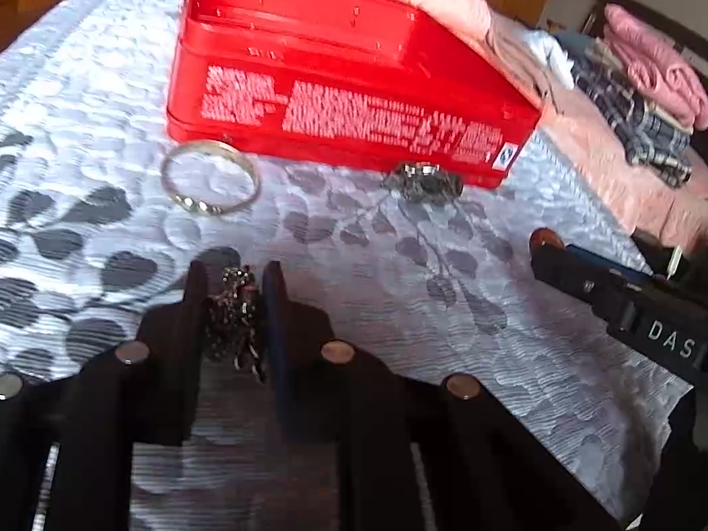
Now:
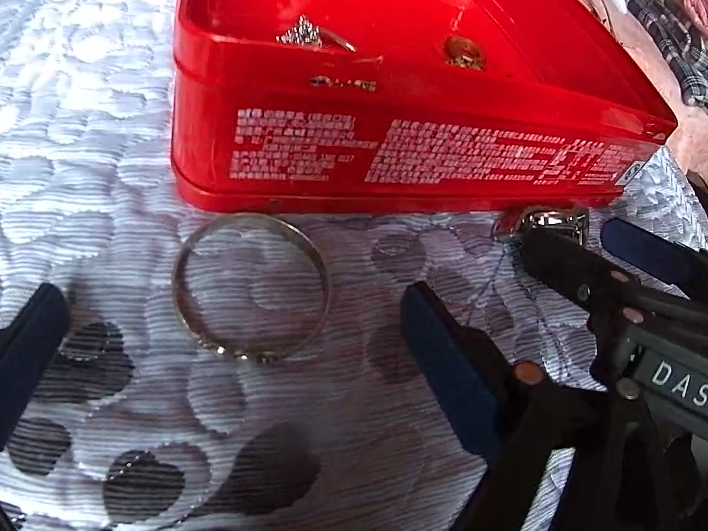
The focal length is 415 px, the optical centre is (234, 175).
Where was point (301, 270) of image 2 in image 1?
[241, 177]
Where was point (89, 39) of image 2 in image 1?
[110, 54]
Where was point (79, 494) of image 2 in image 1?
[83, 274]
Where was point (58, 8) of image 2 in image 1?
[87, 34]
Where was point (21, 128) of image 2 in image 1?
[64, 94]
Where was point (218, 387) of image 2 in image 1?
[184, 225]
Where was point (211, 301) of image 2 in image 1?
[183, 183]
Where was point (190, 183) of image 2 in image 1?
[176, 120]
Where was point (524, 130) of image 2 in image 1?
[388, 98]
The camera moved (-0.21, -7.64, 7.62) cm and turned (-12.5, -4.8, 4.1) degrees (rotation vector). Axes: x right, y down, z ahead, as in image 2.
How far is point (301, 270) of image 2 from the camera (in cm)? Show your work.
Same point in image 1: (241, 177)
Lens distortion: small
Corrected for the turn = (241, 177) rotated by (12.5, 4.8, -4.1) degrees = (273, 83)
Disparity in y = 83 - 270 = -187 px
Pixels from centre = 83 - 175 = -92 px
Depth = (focal length * move down - pixels from centre * move ahead) / disparity = (415 * (-7.64) - (-92) * 7.62) / (-187) = (-3170.6 - (-701.04)) / (-187) = -2469.56 / (-187) = 13.2 cm
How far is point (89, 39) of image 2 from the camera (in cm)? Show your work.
Same point in image 1: (110, 54)
Lens distortion: too large to triangulate
Depth by eye ≈ 20.1 cm
